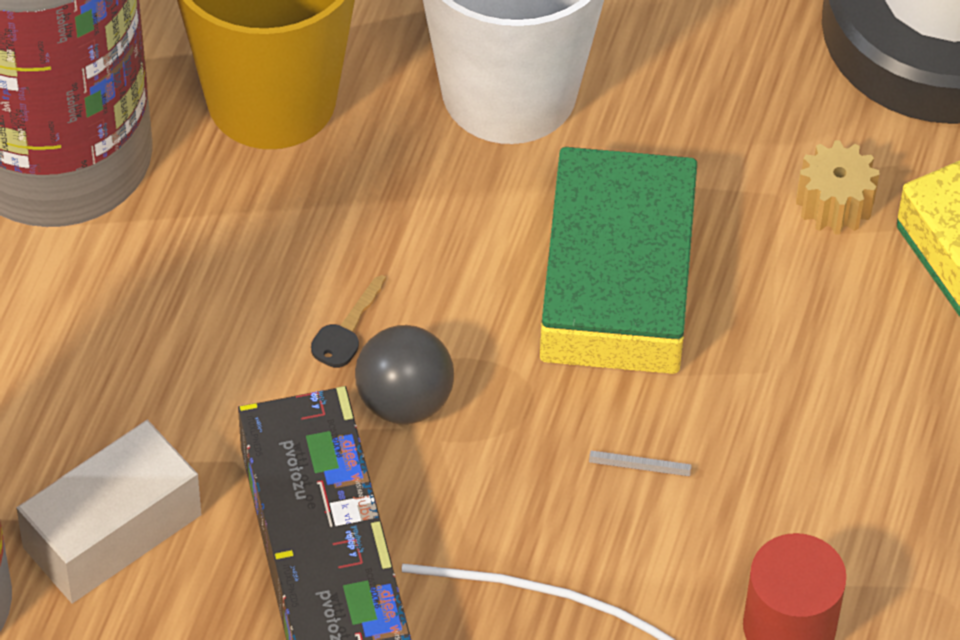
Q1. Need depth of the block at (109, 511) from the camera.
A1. Approximately 1.56 metres.

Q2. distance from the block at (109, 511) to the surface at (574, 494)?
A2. About 0.20 metres.

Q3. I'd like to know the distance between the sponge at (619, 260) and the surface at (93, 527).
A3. About 0.26 metres apart.

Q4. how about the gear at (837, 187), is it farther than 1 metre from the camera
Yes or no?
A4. Yes.

